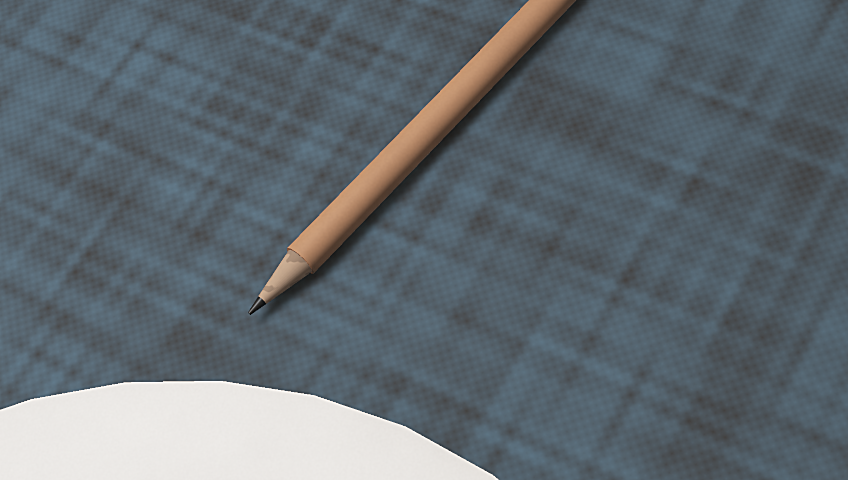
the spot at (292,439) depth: 12.5 inches.
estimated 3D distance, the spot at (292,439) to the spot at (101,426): 1.7 inches.
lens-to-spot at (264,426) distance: 12.6 inches.
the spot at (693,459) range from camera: 12.4 inches.
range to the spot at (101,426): 12.9 inches.
